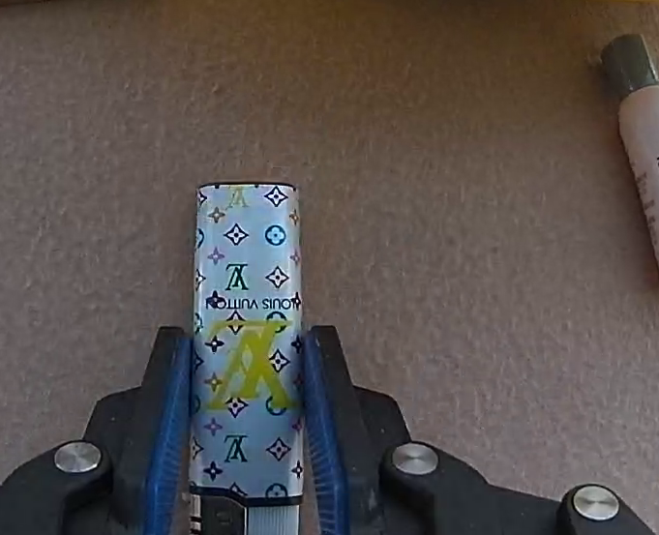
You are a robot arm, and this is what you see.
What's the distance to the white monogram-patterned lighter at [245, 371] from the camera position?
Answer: Somewhere near 11.8 centimeters.
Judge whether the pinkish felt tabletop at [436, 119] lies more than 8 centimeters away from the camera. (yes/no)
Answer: Yes
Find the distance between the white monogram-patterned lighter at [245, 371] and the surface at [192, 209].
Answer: About 4.4 centimeters, straight-line.
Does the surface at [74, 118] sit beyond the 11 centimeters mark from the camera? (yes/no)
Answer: Yes
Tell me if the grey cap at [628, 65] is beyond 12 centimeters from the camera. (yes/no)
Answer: Yes
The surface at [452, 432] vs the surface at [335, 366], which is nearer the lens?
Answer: Looks like the surface at [335, 366].
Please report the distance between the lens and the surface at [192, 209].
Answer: Maybe 13.9 centimeters.
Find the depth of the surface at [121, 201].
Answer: Roughly 13.8 centimeters.
